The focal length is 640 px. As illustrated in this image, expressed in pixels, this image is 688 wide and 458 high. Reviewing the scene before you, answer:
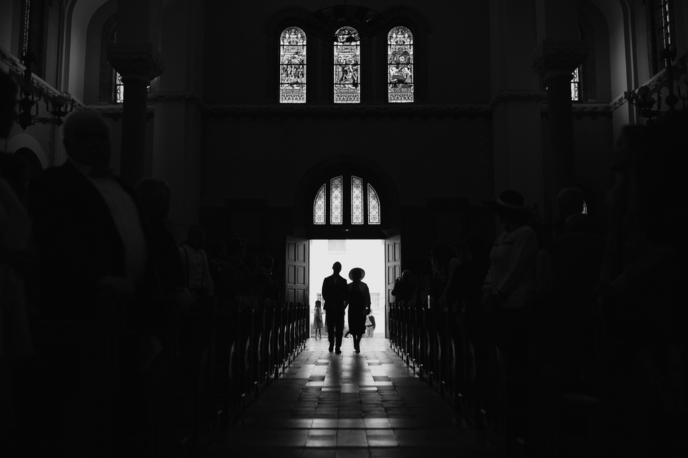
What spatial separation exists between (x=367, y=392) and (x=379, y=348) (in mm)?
7285

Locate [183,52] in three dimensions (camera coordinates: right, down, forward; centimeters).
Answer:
(-394, -434, 1575)

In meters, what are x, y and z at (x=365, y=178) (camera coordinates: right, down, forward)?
(0.56, -1.34, 17.05)

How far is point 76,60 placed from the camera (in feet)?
54.0

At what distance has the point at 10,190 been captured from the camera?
2340mm

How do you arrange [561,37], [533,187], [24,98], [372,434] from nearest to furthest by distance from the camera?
[372,434], [24,98], [561,37], [533,187]

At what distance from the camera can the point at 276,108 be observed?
54.9ft

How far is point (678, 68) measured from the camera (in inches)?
520

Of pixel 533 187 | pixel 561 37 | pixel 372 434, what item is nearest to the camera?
pixel 372 434

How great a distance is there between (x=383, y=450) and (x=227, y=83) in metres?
14.3

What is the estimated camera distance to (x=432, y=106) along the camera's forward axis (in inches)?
655

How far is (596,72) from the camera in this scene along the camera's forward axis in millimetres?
17062

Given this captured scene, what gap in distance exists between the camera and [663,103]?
1399 centimetres

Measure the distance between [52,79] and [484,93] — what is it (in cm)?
1076

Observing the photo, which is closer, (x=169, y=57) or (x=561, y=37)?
(x=561, y=37)

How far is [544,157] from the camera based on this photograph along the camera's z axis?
16562 millimetres

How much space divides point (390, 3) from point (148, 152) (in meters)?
7.52

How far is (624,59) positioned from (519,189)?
4.71 metres

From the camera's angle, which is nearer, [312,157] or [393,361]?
[393,361]

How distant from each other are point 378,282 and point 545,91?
43.9 feet

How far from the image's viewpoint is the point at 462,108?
54.4ft

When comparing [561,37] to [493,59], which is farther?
[493,59]

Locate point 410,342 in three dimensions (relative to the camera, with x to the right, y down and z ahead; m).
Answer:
(1.05, 1.80, 10.15)
